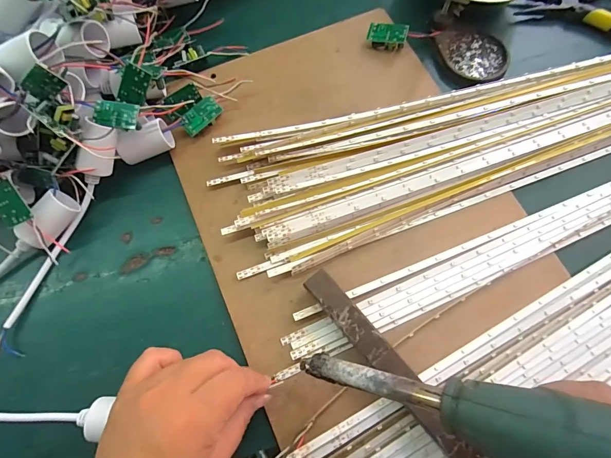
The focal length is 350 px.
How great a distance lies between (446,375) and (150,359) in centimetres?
21.0

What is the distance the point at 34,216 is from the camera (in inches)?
10.57

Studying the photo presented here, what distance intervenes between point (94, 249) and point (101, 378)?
10.6 cm

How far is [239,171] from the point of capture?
31.6cm

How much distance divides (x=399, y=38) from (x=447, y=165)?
141 mm

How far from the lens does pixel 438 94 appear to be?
1.102 feet

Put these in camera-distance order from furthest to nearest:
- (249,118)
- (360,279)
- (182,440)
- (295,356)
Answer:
(249,118)
(360,279)
(295,356)
(182,440)

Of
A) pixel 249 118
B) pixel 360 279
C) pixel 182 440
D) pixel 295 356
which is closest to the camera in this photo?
pixel 182 440

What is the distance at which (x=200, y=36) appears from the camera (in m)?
0.360

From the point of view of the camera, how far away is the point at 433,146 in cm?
30.8

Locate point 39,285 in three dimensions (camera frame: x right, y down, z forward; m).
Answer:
(-0.221, 0.047, 0.290)

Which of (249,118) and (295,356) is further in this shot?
(249,118)

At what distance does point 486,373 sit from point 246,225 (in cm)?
21.5

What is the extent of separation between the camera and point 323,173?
0.301 m

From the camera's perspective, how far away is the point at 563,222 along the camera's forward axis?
0.978 feet

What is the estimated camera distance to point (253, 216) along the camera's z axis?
287 millimetres

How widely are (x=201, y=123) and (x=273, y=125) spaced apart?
66mm

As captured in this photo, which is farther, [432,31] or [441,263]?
[432,31]

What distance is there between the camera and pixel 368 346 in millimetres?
250

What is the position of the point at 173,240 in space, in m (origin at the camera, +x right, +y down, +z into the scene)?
(-0.114, 0.010, 0.301)

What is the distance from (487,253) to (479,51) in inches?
8.39

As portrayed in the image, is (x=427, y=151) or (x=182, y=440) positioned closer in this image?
(x=182, y=440)

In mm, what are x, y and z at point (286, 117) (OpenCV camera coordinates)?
(-18, -107, 335)
